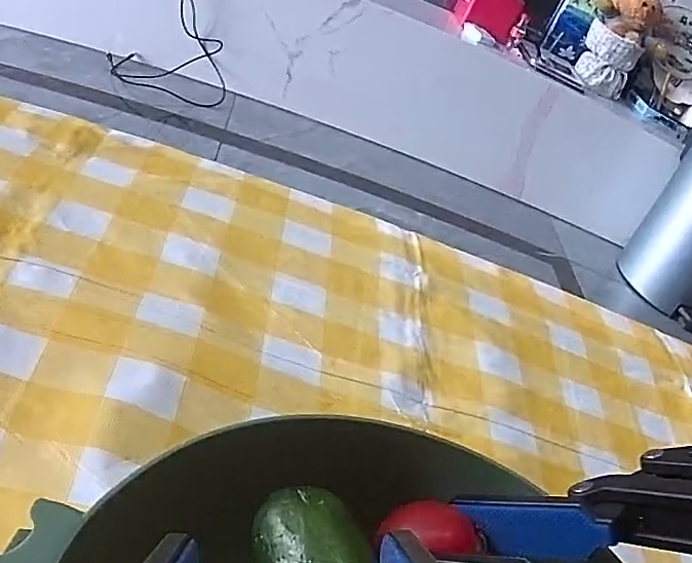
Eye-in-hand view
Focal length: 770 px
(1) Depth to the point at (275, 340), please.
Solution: 37.7 cm
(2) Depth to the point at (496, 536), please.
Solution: 22.2 cm
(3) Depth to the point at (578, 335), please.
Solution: 51.1 cm
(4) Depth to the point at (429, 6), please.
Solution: 170.2 cm
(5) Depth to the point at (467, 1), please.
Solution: 170.0 cm
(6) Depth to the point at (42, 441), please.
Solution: 27.2 cm
